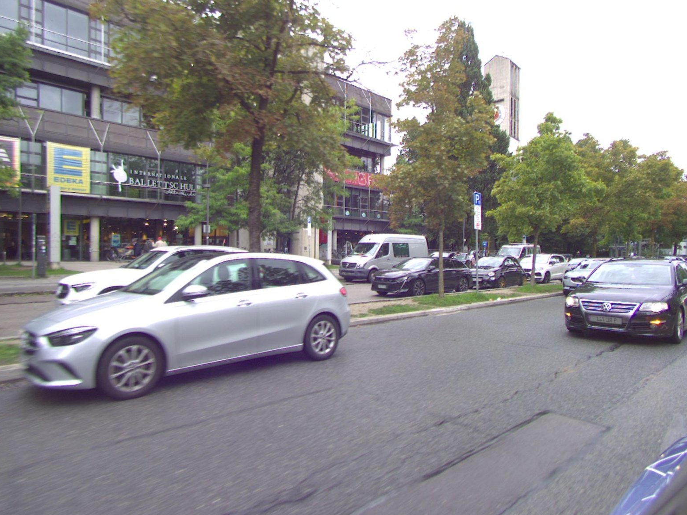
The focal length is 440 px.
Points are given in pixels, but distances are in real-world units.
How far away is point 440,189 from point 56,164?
24.6 metres

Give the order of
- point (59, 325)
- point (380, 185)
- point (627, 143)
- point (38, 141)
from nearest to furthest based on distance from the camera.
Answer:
point (59, 325)
point (380, 185)
point (627, 143)
point (38, 141)

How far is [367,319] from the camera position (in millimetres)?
10099

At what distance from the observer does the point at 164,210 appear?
3195cm

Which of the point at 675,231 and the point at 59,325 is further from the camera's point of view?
the point at 675,231

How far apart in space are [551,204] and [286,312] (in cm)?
1549

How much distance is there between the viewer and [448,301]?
43.3ft

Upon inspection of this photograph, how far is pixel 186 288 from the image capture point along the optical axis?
16.7 feet

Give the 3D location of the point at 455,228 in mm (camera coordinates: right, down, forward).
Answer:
(11362, -2854, 46107)

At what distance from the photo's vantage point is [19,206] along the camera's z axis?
995 inches

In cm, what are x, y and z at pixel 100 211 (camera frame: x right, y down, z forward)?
(-1659, -298, 2865)

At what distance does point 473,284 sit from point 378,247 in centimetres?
638

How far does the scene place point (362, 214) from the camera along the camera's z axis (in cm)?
4816

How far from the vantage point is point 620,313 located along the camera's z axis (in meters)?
8.04

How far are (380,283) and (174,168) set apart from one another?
2866 centimetres

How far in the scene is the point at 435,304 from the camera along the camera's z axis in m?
13.0

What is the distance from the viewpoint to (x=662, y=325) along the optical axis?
788 cm

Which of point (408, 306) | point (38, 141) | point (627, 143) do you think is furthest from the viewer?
point (38, 141)

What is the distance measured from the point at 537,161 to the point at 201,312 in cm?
1706

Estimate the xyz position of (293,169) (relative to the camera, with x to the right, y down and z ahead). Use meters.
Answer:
(-3.41, -5.81, 29.65)

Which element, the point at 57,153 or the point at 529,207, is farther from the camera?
the point at 57,153

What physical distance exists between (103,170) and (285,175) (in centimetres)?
1278

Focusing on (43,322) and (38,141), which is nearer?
(43,322)
